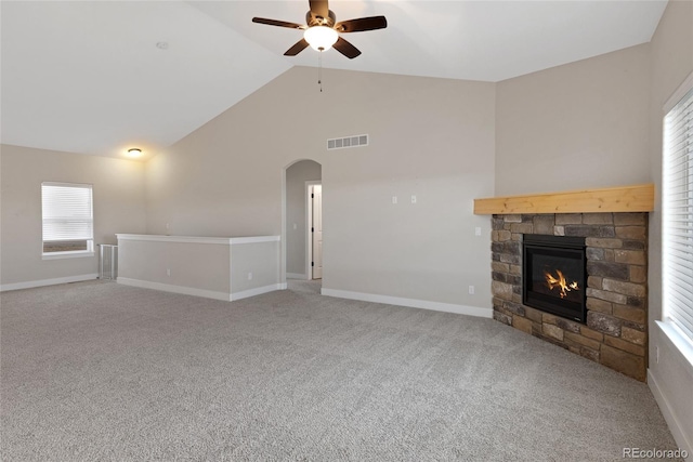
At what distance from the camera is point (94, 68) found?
16.9 feet

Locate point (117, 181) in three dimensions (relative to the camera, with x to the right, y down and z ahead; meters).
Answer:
(-5.22, -1.13, 8.35)

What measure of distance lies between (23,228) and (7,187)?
79 centimetres

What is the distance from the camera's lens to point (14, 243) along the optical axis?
6.79m

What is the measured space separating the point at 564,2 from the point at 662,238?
1.94 metres

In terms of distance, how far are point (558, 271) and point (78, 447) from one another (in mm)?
4115

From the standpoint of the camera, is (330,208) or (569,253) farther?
(330,208)

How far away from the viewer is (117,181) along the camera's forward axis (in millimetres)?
8352

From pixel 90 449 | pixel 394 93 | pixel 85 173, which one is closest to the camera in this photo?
pixel 90 449

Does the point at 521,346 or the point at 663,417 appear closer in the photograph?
the point at 663,417

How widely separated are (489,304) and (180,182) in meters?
6.76

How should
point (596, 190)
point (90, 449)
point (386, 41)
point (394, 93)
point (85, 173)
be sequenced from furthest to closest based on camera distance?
1. point (85, 173)
2. point (394, 93)
3. point (386, 41)
4. point (596, 190)
5. point (90, 449)

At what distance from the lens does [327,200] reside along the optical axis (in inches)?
241

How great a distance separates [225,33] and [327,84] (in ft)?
5.61

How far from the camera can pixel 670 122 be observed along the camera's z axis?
8.40ft

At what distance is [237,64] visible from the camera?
5.88m

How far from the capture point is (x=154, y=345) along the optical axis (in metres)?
3.79

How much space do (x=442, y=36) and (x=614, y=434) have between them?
3.65 meters

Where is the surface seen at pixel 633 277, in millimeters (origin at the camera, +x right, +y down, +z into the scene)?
(2339, 379, 2982)

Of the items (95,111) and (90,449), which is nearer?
(90,449)

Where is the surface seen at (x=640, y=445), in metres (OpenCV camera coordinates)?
(1.69, 1.23, 2.11)

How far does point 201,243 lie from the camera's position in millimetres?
6156

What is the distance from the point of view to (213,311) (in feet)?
17.0
